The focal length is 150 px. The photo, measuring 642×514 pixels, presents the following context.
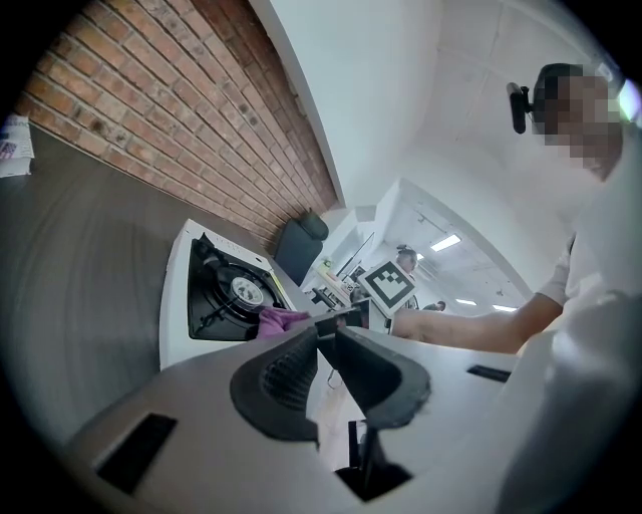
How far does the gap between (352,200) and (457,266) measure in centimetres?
421.9

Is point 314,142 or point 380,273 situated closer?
point 380,273

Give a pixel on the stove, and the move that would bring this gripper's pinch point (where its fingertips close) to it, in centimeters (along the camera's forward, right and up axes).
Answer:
(225,296), offset (8.6, -15.1, -1.0)

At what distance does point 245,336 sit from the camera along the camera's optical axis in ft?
0.565

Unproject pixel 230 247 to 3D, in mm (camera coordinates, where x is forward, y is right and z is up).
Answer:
(343, -230, 15)

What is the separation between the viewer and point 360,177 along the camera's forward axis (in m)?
1.238

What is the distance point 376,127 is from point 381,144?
0.753 feet

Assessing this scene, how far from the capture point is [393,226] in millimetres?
4562

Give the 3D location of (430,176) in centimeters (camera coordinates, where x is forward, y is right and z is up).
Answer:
(137.1, 119.8, 86.0)

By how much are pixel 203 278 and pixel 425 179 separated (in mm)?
1965

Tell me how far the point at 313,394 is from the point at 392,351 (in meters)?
0.296

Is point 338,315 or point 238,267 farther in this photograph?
point 238,267

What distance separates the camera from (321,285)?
169.7 centimetres

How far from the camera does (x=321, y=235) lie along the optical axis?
4.268ft

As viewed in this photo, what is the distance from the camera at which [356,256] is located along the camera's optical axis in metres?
2.613

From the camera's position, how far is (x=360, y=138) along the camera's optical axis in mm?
865

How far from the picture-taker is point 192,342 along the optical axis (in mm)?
109

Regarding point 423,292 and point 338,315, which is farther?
point 423,292
